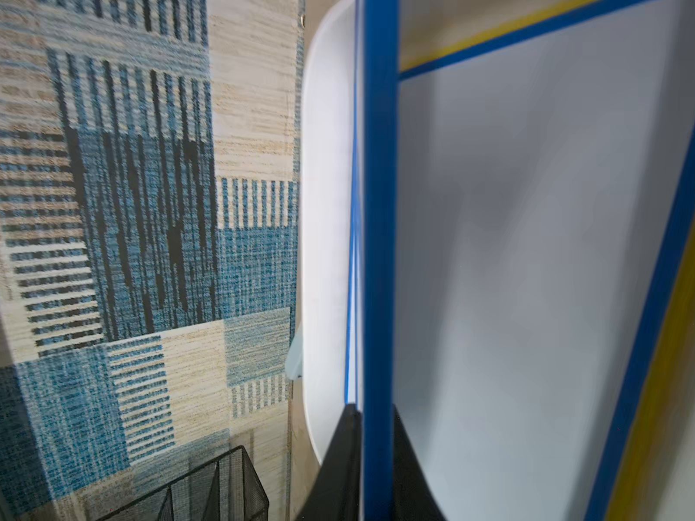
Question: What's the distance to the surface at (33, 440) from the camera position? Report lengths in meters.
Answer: 0.414

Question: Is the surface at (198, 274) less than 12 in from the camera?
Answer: nope

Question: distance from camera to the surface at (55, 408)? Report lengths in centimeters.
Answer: 41.7

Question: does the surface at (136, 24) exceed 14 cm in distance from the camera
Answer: yep

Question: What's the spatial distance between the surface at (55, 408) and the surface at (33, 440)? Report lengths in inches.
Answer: 1.7

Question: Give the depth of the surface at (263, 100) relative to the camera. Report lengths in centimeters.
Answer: 41.3

